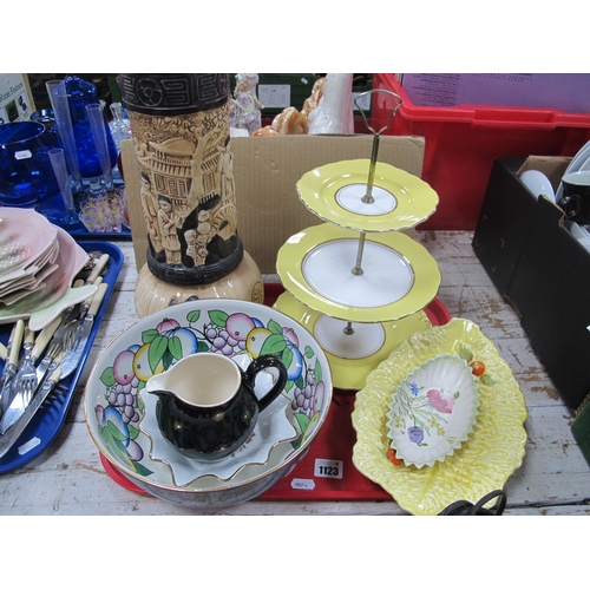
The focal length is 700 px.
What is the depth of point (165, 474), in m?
0.771
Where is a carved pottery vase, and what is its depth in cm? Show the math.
Location: (188, 191)
Opposite edges: (171, 76), (200, 297)
Apparent span = √((200 − 171)² + (297 − 76)²) = 223 px
True span ≈ 26.8 cm
Depth = focal length × true span ÷ apparent span = 700 × 26.8 ÷ 223 = 84.1 cm
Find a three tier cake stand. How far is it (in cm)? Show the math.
Location: (360, 262)
Opposite edges: (348, 387), (374, 90)
Apparent span = √((374 − 348)² + (387 − 90)²) = 298 px
True span ≈ 36.5 cm
Depth = focal length × true span ÷ apparent span = 700 × 36.5 ÷ 298 = 85.7 cm
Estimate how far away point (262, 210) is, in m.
1.053
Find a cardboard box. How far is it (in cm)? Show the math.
Location: (277, 184)
Opposite edges: (131, 224), (424, 144)
Apparent span = √((424 − 131)² + (224 − 144)²) = 304 px
True span ≈ 44.4 cm
Depth = focal length × true span ÷ apparent span = 700 × 44.4 ÷ 304 = 102.2 cm
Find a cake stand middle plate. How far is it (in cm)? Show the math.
Location: (367, 289)
Opposite edges: (276, 262), (439, 284)
Apparent span = √((439 − 276)² + (284 − 262)²) = 164 px
True span ≈ 20.4 cm
Depth = focal length × true span ÷ apparent span = 700 × 20.4 ÷ 164 = 87.1 cm
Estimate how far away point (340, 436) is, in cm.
85.9
